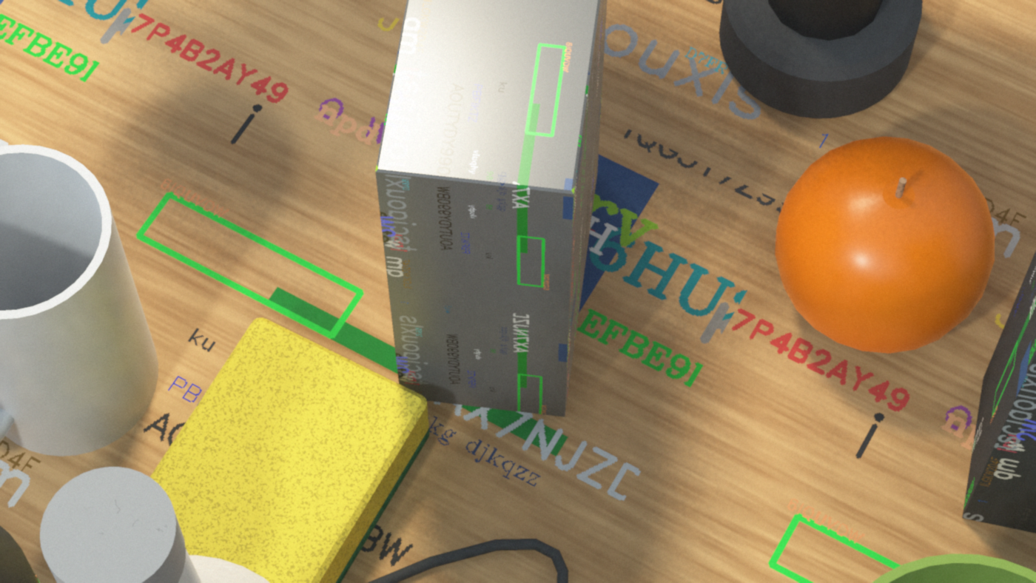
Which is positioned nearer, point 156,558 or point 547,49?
point 156,558

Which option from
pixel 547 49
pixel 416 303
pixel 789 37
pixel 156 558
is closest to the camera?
pixel 156 558

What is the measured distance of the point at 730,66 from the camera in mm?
917

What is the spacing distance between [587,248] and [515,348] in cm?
9.1

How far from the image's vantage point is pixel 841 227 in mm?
814

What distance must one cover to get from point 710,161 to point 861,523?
6.25 inches

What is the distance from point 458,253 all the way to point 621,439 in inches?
5.22

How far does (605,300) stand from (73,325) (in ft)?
0.691

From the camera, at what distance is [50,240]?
83.2 centimetres

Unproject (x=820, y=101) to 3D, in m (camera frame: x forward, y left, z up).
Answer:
(0.898, -0.117, 0.073)

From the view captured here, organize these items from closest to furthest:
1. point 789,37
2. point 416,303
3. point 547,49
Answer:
point 547,49 < point 416,303 < point 789,37

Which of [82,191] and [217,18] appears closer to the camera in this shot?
[82,191]

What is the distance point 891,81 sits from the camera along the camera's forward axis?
905 mm

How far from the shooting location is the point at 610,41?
93.1cm

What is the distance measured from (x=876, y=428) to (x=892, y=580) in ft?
0.502

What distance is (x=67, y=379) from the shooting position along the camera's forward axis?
0.796 m

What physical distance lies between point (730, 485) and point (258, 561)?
0.173 m

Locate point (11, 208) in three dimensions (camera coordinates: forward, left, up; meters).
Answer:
(0.808, 0.176, 0.029)

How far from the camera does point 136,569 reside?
50.8cm

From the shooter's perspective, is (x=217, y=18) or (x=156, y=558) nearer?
(x=156, y=558)

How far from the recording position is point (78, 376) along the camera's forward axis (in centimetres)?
79.7

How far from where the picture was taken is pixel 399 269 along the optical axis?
767 mm

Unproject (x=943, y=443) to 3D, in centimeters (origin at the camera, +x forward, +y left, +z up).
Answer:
(85.0, -15.6, -5.6)
